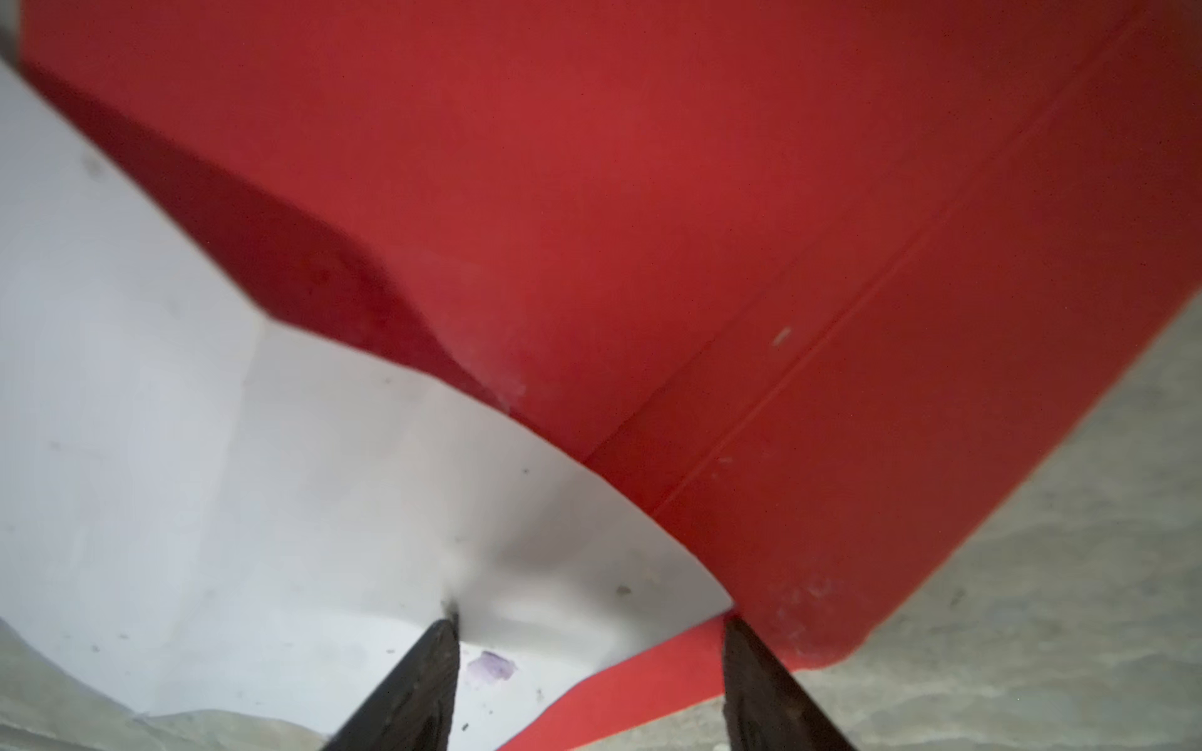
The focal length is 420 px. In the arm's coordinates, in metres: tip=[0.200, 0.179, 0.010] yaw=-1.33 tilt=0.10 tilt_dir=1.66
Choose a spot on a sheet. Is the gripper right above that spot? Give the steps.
Sheet: at (195, 455)
Spot straight below the gripper: (575, 635)
Error right in the image ≈ -0.065 m
Error up in the image ≈ 0.048 m
Image right, in the arm's axes = (cos(yaw), sin(yaw)) = (cos(-1.33), sin(-1.33)) = (0.238, -0.971)
Image up, in the arm's axes = (-sin(yaw), cos(yaw)) = (0.971, 0.238)
Move = error right * image right + error up * image up = -0.065 * (0.238, -0.971) + 0.048 * (0.971, 0.238) = (0.031, 0.075) m
Goal = tip + move = (0.200, 0.179) + (0.031, 0.075) = (0.231, 0.254) m
Distance to move = sqrt(0.031^2 + 0.075^2) = 0.081 m
Lined up (within 0.02 m)? 0.081 >= 0.02, so no
